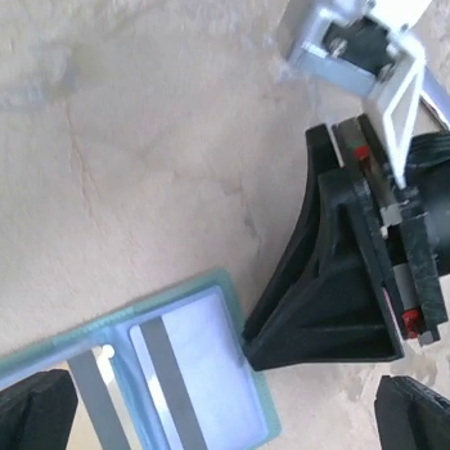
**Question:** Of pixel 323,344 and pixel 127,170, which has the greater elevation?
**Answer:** pixel 323,344

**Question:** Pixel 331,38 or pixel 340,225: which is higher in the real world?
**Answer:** pixel 331,38

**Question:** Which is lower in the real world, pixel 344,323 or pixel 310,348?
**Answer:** pixel 310,348

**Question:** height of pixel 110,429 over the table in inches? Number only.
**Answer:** 0.0

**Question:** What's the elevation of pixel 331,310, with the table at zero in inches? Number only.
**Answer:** 2.6

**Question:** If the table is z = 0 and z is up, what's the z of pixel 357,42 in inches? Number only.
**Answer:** 5.1

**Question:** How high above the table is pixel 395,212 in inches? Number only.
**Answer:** 4.8

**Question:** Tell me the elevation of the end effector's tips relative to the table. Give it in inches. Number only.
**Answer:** 5.8

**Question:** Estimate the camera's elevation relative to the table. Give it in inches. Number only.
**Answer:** 11.0

